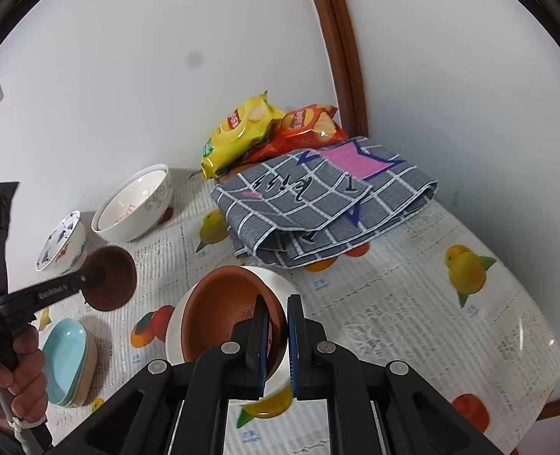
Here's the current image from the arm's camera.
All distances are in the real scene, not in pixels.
What is the direct line distance between the point at x=149, y=225 and the point at x=109, y=169? Answer in a sentence.
=> In the real scene, the point at x=149, y=225 and the point at x=109, y=169 are separated by 8.8 inches, point to point.
i need the depth for the point at x=396, y=225
Answer in a sentence.
=> The camera sees the point at x=396, y=225 at a depth of 10.3 inches.
From the camera's viewpoint, is the point at x=109, y=169 closer in than the point at x=256, y=284? True or false?
=> False
